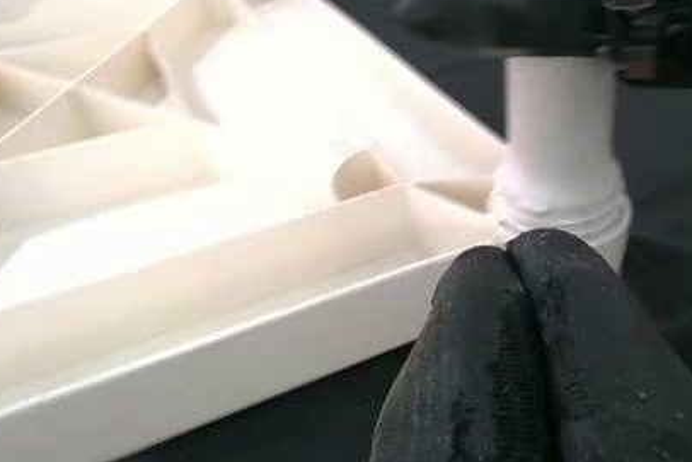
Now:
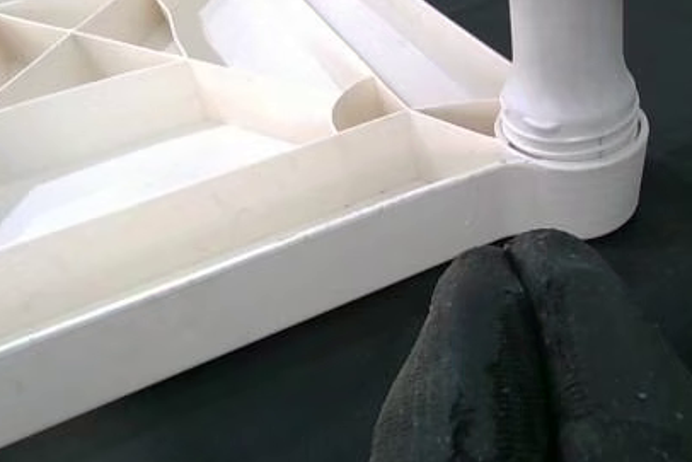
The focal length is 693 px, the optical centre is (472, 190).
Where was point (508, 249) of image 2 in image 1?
on the gripper
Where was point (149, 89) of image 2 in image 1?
[147, 146]
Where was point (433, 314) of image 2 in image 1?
on the gripper
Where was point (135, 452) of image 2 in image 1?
out of view
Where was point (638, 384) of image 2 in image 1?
on the gripper
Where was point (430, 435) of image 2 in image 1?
on the gripper
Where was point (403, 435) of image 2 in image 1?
on the gripper
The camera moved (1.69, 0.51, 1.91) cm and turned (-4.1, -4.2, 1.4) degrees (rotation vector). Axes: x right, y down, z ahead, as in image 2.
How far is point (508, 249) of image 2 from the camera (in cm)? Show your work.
Same point in image 1: it moves with the camera, so can't triangulate
Estimated depth ≈ 9.4 cm
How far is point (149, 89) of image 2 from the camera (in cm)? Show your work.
Same point in image 1: (147, 146)
Lens distortion: small
Without the rotation = (147, 146) rotated by (4.1, 4.2, -1.4) degrees = (204, 105)
Disparity in x = 204 - 149 = 55 px
Pixels from centre = 204 - 472 = -268 px
Depth = (focal length · move right - pixels from centre · move ahead) / disparity = (693 · 1.69 - (-268) · 1.91) / 55 = (1171.17 - (-511.88)) / 55 = 1683.05 / 55 = 30.6 cm
